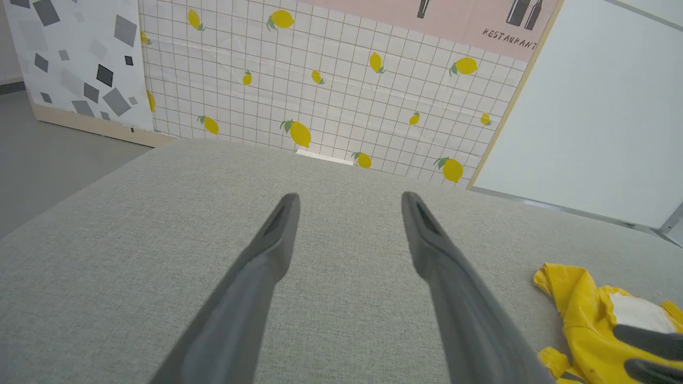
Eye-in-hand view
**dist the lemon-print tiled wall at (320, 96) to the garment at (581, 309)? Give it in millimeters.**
Approximately 831 mm.

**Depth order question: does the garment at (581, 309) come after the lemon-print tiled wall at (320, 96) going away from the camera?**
No.

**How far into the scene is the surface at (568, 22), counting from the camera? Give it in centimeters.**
86.4 cm.

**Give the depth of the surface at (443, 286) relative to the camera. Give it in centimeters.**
Maybe 7.0 cm.

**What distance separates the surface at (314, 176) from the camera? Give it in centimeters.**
That's 39.9 cm.

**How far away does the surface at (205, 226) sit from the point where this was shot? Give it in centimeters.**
I'd say 26.8 cm.

